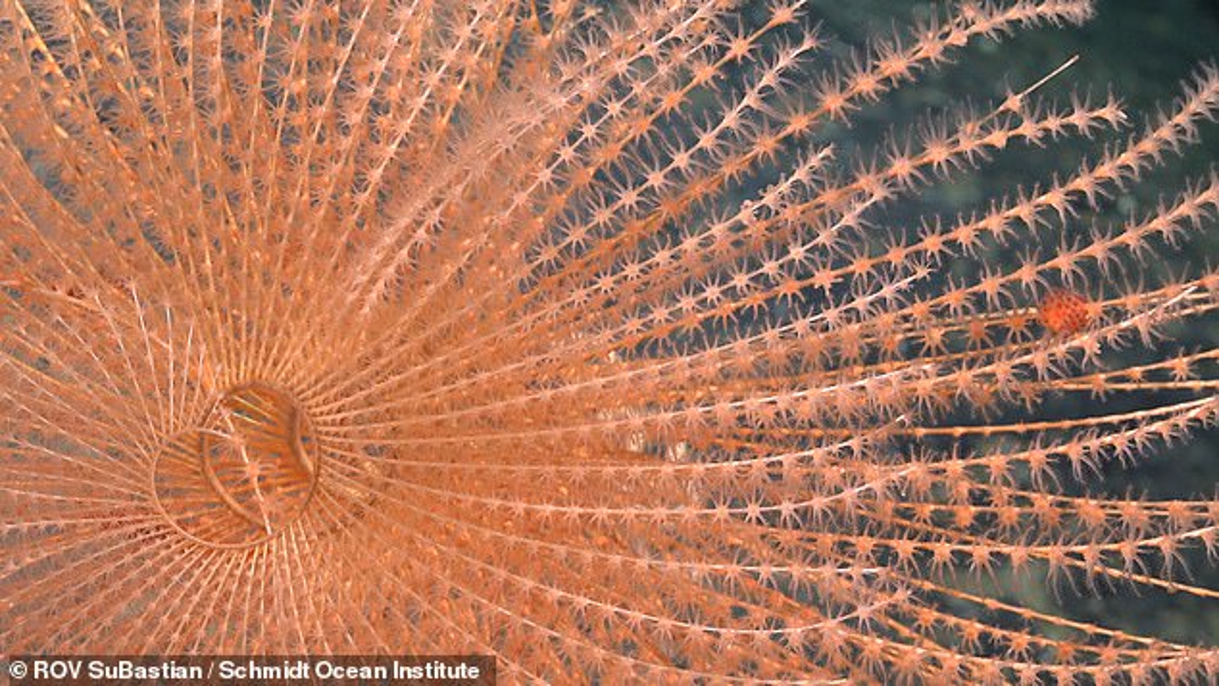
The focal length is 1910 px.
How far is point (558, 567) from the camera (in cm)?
95.1
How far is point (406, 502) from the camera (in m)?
0.941
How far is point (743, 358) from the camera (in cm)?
92.5
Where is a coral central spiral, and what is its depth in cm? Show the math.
Position in the image: (239, 469)
Edges: (175, 527), (302, 412)
Span in pixels = sqrt((302 - 175)^2 + (527 - 412)^2) = 171 px
Actual span ≈ 9.0 cm
Distance = focal length * actual span / span in pixels = 1910 * 9.0 / 171 = 100.5 cm
